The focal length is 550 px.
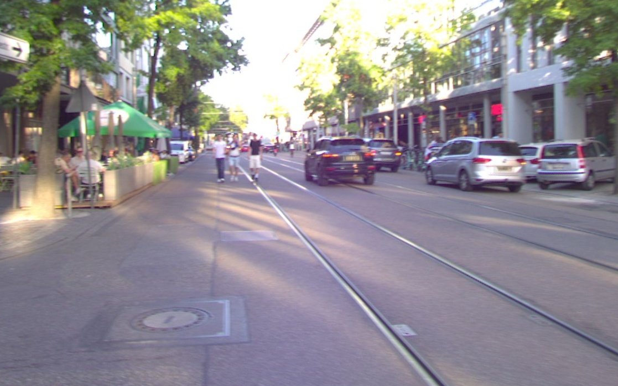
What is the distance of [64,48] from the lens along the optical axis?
455 inches

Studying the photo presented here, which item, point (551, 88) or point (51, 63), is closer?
point (51, 63)

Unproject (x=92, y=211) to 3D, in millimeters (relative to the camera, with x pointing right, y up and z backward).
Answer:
(-5186, -432, -13209)

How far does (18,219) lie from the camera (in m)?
11.9

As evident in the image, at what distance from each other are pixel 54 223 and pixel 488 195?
1158 cm

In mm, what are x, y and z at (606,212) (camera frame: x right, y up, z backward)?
(6492, -399, -12274)

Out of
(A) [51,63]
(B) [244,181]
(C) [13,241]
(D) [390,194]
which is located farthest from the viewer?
(B) [244,181]

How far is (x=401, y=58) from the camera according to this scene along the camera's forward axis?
28.6m

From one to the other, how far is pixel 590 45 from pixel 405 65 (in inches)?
561

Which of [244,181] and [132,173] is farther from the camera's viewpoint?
[244,181]

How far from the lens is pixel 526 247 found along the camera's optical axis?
8.19m

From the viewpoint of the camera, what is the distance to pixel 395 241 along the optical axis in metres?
8.87

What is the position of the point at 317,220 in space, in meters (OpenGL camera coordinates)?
(0.17, -0.54, -11.26)

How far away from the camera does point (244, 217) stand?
12.0m

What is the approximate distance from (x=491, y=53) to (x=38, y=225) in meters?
26.6

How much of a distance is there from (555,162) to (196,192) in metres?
11.6

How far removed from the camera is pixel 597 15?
14.5 m

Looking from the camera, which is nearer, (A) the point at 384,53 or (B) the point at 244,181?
(B) the point at 244,181

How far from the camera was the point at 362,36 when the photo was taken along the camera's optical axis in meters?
42.0

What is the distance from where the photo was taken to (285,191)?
18105 mm

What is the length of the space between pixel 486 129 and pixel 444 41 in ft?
19.4

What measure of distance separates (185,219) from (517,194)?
399 inches

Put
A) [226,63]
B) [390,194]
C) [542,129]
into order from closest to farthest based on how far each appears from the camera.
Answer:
[390,194] → [542,129] → [226,63]
